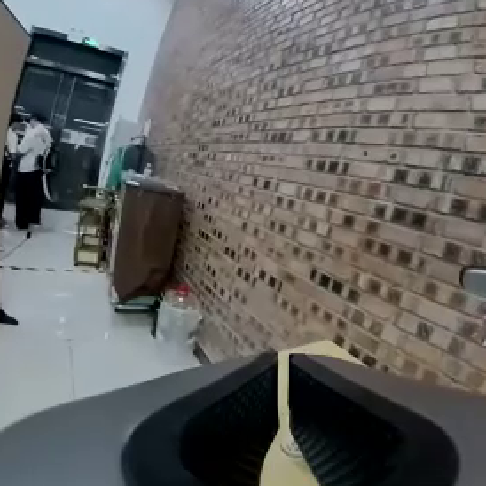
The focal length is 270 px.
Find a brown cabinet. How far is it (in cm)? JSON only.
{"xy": [144, 245], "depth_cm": 177.2}
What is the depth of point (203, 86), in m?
2.186
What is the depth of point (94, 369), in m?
1.271
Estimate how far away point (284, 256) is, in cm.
116.2
